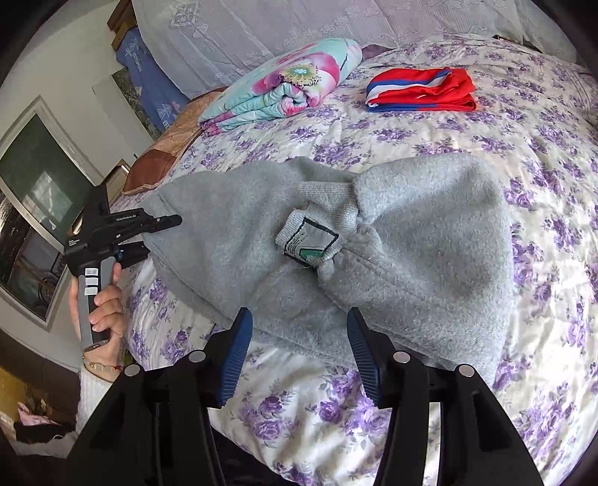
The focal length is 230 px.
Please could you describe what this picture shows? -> A grey fleecy garment lies bunched up on a bed, with folded textiles behind it, a hand holding a black device at the left, and black gripper jaws in the foreground.
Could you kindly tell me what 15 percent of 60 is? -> 15 percent of 60 is 9.
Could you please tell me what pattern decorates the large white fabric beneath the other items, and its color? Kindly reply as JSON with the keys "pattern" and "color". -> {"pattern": "floral", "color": "purple"}
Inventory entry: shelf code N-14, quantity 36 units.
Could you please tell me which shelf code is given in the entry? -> The shelf code is N-14.
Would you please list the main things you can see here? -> I can see a grey garment, a rolled colorful quilt, a folded red, white and blue cloth, a patterned bedspread, and a hand holding a black gripper device.
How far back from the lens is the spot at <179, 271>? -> Maybe 255 mm.
